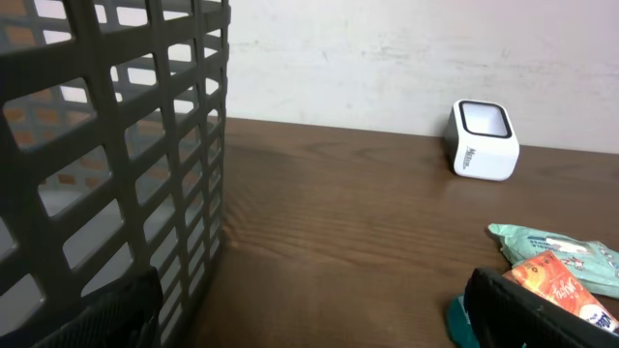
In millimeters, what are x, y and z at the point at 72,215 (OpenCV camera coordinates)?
(-75, 13, 97)

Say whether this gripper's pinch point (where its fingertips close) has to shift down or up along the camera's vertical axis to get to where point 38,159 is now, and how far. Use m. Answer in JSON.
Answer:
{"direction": "up", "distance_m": 0.038}

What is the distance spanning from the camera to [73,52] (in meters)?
0.09

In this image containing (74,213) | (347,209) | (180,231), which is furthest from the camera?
(347,209)

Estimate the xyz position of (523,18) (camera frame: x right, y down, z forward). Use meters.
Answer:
(0.328, -0.242, 0.480)

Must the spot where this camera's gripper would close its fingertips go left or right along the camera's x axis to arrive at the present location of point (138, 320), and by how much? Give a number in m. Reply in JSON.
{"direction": "left", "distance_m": 0.045}

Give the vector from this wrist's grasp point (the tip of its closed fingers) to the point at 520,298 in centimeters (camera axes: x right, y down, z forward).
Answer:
(4.9, -0.5, -2.3)

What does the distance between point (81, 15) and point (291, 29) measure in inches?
18.40

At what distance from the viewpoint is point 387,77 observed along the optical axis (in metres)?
0.54

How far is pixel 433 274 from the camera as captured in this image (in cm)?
31.9

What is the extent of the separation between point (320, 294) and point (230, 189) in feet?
0.61

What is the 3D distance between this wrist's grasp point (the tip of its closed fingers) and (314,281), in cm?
21.4

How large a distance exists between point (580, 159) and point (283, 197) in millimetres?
564

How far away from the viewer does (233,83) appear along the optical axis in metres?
0.57

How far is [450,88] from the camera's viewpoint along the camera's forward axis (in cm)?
54.5

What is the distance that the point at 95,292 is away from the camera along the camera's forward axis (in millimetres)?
71

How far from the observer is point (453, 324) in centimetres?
26.3

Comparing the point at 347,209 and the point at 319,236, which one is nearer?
the point at 319,236

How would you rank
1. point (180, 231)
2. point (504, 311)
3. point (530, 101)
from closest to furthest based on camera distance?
point (504, 311) → point (180, 231) → point (530, 101)

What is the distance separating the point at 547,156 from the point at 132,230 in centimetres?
67.9

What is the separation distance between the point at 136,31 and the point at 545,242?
15.70 inches

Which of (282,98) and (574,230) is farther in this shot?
(282,98)

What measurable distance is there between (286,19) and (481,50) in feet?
1.05

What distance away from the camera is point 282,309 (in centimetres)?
27.1

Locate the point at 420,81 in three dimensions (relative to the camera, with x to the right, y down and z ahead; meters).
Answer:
(0.188, -0.162, 0.542)

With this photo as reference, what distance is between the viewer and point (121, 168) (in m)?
0.12

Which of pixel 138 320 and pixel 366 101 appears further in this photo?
pixel 366 101
